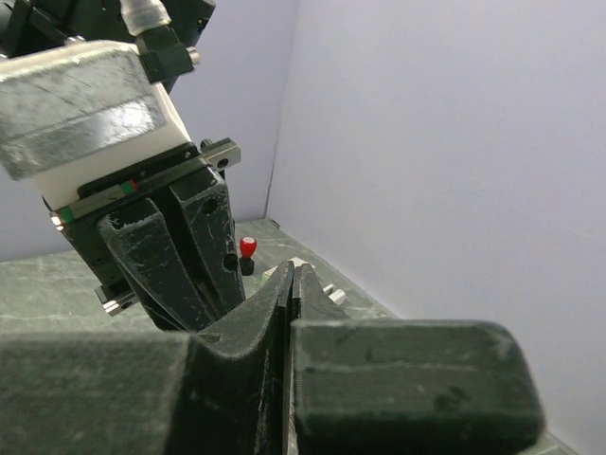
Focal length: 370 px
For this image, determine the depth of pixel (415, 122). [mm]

683 millimetres

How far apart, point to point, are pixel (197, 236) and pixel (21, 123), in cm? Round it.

8 centimetres

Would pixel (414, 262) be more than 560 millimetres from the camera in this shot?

Yep

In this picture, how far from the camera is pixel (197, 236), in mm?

159 millimetres

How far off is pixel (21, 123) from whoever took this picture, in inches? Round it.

4 inches

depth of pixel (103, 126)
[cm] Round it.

10 centimetres

